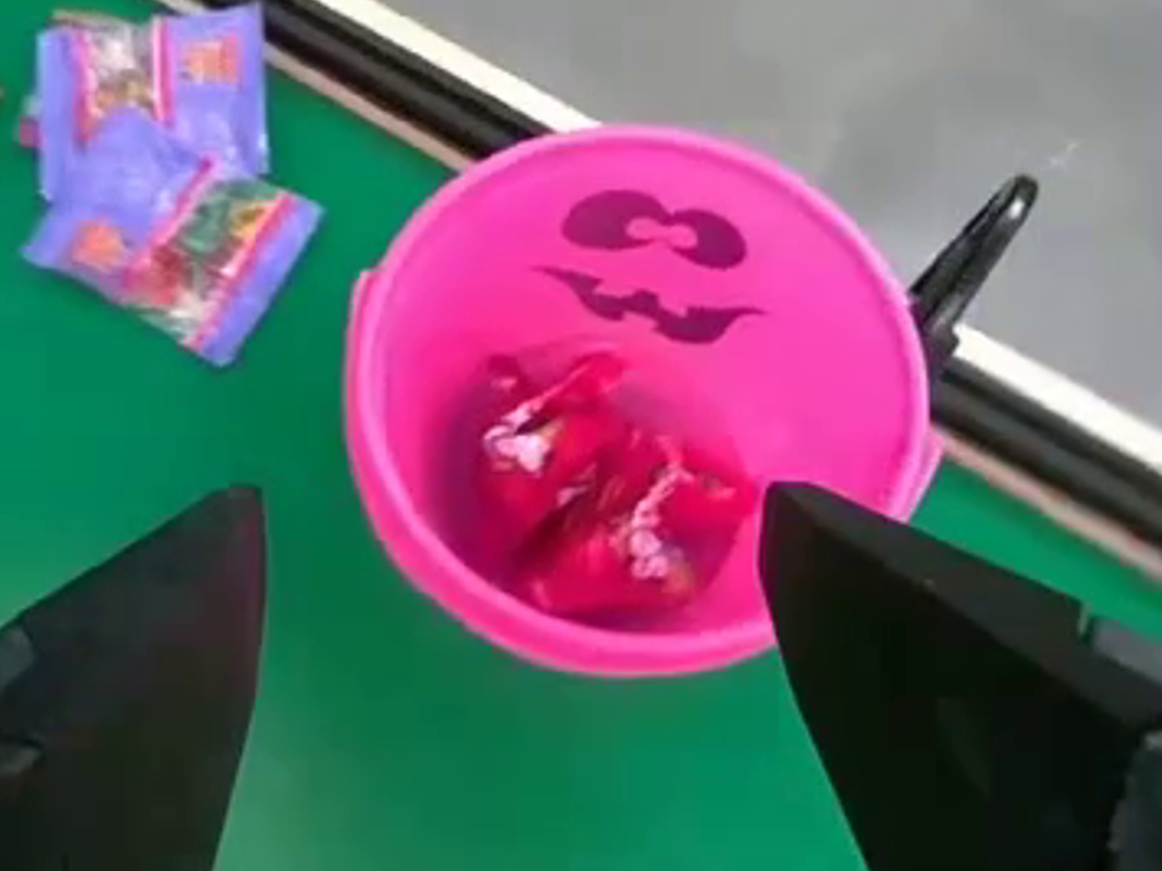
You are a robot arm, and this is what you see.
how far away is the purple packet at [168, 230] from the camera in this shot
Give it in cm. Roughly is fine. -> Roughly 42 cm.
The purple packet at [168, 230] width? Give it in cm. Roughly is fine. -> roughly 7 cm
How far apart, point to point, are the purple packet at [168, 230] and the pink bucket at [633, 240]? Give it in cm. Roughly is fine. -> About 18 cm apart.
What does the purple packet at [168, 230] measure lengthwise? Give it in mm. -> That's around 96 mm.
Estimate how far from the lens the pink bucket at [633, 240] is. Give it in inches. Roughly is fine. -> I'd say 14 in.
